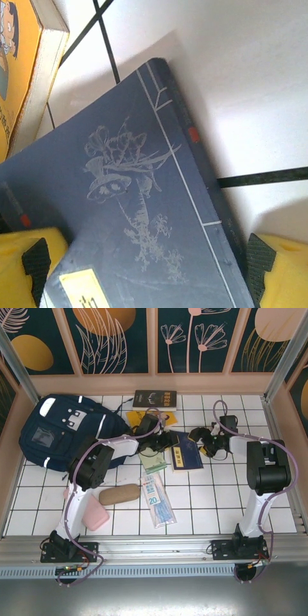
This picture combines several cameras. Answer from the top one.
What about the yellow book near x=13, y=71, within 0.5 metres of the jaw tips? yes
